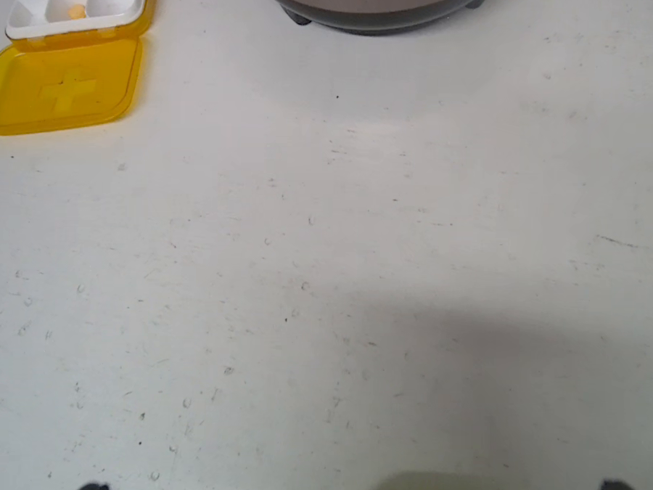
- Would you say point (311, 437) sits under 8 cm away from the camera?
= No
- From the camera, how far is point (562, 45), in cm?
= 28
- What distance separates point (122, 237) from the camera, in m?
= 0.27
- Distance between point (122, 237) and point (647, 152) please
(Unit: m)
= 0.28
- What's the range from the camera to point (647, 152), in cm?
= 24
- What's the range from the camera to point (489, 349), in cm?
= 21
